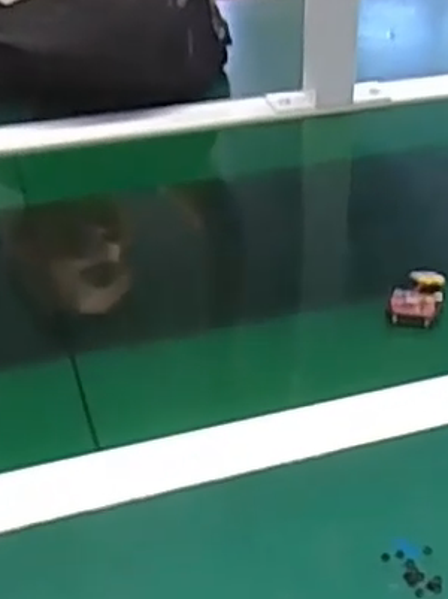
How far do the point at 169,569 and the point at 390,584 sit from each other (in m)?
0.111

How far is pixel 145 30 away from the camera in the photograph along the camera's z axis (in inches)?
33.87

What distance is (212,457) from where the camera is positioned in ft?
1.629

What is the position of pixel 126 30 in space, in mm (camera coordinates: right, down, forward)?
(-86, -241, 864)

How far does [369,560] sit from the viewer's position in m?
0.437

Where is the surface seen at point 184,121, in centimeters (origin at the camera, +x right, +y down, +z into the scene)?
(-3.5, -16.3, 86.9)

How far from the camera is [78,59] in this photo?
0.863 meters

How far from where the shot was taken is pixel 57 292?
135.1cm

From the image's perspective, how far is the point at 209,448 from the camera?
1.649ft

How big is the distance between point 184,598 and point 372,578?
0.309ft

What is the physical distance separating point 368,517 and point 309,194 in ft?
1.780

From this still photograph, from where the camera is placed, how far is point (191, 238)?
114.1 centimetres

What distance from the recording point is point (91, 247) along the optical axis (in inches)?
52.48

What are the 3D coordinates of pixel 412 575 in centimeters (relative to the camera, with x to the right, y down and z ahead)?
(9.5, 13.9, 43.0)

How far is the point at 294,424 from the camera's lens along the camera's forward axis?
0.513 m

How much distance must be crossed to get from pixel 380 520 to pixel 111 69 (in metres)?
0.553
